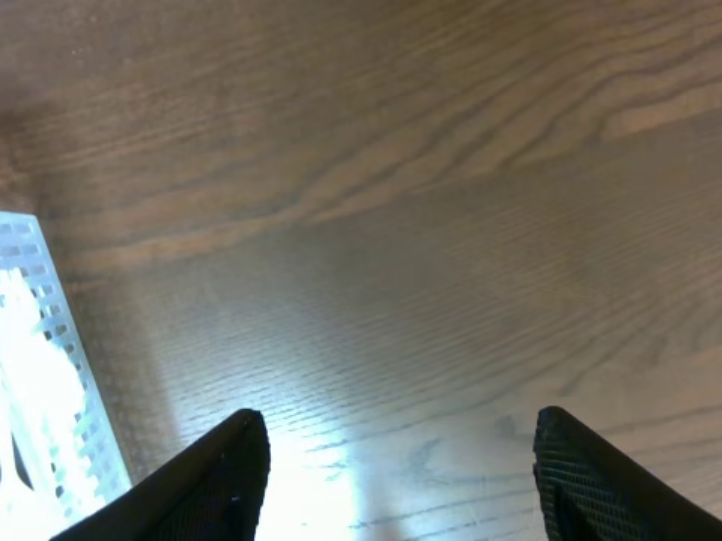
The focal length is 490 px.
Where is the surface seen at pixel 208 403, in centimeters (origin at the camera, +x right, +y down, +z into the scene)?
(-10.8, 9.5, 35.5)

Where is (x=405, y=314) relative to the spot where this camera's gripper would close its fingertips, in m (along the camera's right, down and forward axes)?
(0.027, -0.002, 0.259)

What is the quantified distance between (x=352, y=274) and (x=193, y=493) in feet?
0.930

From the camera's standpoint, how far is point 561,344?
1.184 feet

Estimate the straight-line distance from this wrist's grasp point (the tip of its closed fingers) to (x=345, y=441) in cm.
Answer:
28.3

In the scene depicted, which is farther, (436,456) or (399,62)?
(436,456)

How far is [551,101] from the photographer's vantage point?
1.123 feet

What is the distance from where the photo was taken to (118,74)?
33.0cm

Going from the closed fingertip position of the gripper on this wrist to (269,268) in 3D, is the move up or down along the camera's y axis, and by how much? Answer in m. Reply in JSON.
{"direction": "up", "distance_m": 0.036}

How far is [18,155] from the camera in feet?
1.092

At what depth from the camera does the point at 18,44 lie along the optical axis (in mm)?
326

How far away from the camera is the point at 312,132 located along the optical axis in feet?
1.110

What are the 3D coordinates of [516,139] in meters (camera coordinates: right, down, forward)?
(0.113, -0.095, 0.344)

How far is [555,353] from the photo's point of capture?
361mm

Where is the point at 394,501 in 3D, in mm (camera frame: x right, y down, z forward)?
(26, 175, 368)

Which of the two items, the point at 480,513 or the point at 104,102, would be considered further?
the point at 480,513

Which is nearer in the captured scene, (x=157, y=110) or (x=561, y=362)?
(x=157, y=110)

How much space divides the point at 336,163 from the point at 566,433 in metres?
0.286

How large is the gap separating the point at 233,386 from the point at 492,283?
0.201 metres

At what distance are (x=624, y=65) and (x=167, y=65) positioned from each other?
0.321 metres

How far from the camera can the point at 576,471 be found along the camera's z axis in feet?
0.237

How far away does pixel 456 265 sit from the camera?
352 millimetres

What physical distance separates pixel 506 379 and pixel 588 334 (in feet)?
0.237

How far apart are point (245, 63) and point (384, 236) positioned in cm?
14.9

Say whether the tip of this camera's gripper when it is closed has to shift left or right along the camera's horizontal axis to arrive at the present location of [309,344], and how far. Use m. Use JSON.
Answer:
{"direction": "left", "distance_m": 0.042}
